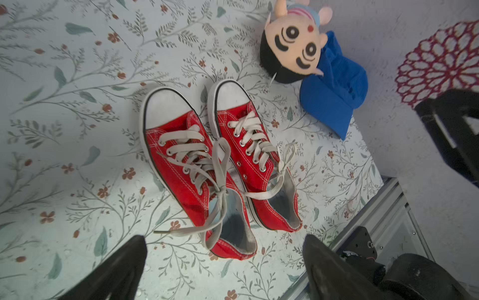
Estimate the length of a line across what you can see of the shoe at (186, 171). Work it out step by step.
Real span ≈ 21.5 cm
Edges: (163, 87), (208, 249)
Span in the image = √((208 - 163)² + (249 - 87)²) = 168 px
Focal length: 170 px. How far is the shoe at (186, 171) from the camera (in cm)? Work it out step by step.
Depth = focal length · real span / span in the image = 170 · 21.5 / 168 = 21.8 cm
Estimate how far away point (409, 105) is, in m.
0.422
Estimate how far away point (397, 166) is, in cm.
48.2
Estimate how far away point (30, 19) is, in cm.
22.6
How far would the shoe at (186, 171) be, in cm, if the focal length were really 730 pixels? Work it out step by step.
Depth = focal length · real span / span in the image = 730 · 21.5 / 168 = 93.4 cm
